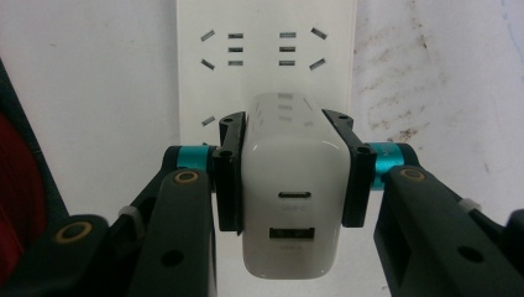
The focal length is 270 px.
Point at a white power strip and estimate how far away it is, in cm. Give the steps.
Pixel: (261, 46)
Edge pixels: (178, 72), (350, 72)
Span in the image = 350 - 178 = 172 px
Real span: about 8.5 cm
Depth = focal length * real span / span in the image = 270 * 8.5 / 172 = 13.3 cm
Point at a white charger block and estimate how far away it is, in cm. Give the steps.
Pixel: (295, 151)
Edge pixels: (242, 183), (344, 190)
Span in the image = sqrt((344 - 242)^2 + (190 - 183)^2) = 102 px
Real span: about 3.2 cm
Depth = focal length * real span / span in the image = 270 * 3.2 / 102 = 8.5 cm
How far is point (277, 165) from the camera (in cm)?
7.9
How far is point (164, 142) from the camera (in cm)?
17.7
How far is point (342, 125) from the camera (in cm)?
9.8
